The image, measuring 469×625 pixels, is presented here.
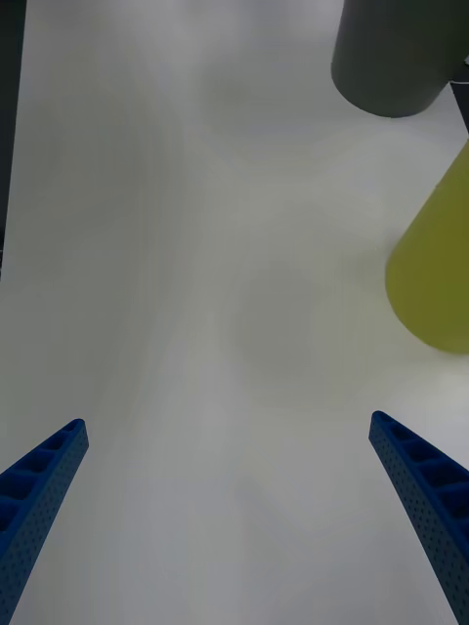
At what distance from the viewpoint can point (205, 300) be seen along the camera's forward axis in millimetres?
427

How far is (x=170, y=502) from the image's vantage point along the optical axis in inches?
14.07

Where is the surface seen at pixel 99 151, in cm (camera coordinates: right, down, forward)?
(-16.6, -20.8, 48.3)

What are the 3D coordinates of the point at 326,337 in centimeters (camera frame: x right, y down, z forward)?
(10.5, 2.4, 42.1)

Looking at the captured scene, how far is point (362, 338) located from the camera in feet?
1.383

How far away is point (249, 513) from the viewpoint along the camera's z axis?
1.177 feet

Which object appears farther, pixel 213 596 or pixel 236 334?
pixel 236 334

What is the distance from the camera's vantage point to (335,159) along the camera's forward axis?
50.1 cm

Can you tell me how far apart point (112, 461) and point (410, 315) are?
13.36 inches

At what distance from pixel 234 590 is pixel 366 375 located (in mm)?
240

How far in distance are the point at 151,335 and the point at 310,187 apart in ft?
0.887

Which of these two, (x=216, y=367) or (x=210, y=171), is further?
(x=210, y=171)

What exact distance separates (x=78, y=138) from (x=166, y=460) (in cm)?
41.0

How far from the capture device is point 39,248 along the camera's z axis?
436 mm

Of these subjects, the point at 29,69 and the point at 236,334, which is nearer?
the point at 236,334

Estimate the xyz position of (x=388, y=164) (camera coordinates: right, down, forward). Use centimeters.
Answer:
(20.8, -19.9, 50.2)

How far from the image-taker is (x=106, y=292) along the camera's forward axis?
422 mm

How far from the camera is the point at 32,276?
425 millimetres

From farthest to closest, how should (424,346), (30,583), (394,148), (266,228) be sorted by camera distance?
(394,148), (266,228), (424,346), (30,583)

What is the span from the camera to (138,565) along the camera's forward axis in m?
0.338

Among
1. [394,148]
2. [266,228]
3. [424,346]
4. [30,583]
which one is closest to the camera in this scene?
[30,583]

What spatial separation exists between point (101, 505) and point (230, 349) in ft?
0.633

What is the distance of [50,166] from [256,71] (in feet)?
1.041
